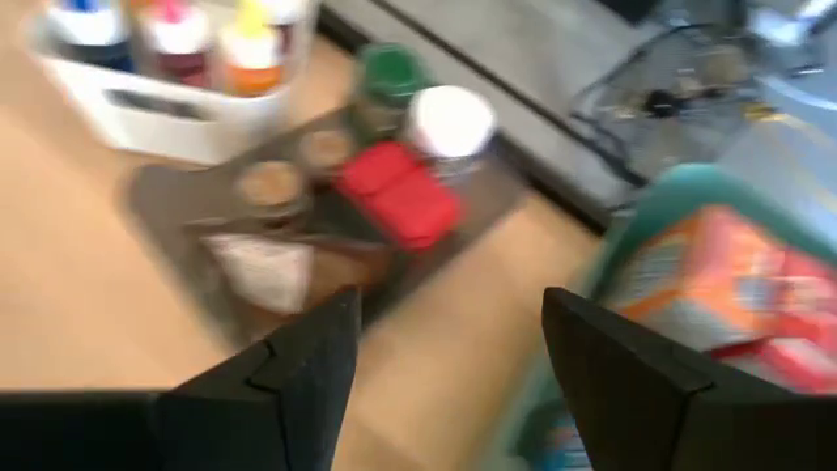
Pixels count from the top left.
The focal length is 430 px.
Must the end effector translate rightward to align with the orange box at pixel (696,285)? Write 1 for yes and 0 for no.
1
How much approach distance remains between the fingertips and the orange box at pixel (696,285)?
10.0 cm.
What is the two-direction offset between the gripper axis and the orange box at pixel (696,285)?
Right by 13.5 cm, then down by 4.7 cm.
